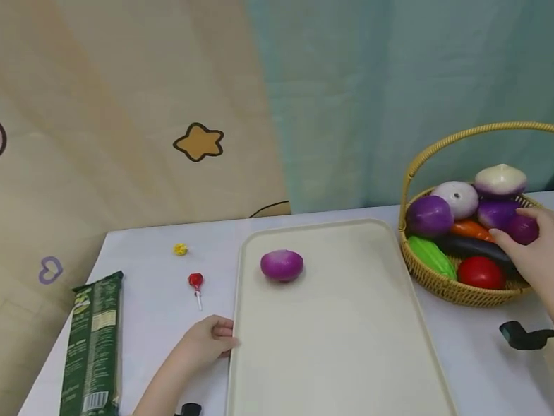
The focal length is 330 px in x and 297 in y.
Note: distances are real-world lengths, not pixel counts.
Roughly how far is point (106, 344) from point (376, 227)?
20.63 inches

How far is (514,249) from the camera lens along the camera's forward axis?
0.40 m

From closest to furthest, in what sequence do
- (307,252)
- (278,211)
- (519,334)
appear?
(519,334)
(307,252)
(278,211)

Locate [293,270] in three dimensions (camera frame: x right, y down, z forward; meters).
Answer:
(0.028, 0.120, 0.561)

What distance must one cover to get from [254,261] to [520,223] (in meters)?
0.46

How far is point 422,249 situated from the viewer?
0.52 meters

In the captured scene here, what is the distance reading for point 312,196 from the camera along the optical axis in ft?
2.25

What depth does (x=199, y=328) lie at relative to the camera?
0.48m

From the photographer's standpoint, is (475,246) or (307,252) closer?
(475,246)

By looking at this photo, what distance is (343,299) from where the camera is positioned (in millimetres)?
534

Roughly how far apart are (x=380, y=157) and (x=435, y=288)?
0.896 ft

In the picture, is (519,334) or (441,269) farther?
(441,269)

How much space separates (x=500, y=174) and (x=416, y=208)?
0.14 metres

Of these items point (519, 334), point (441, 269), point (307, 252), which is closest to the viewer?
point (519, 334)

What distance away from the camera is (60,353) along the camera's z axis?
549 mm

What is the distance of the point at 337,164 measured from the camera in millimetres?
618

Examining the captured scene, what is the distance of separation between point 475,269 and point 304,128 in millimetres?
375

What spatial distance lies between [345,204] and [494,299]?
0.34 metres

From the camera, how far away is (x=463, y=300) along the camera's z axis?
46.4 cm

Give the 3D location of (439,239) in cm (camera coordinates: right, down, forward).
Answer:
(28.0, 5.9, 54.0)

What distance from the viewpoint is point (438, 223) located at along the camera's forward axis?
504mm

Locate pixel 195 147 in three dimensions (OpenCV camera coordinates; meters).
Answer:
(-0.141, -0.117, 0.598)

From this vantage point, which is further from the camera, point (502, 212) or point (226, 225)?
point (226, 225)
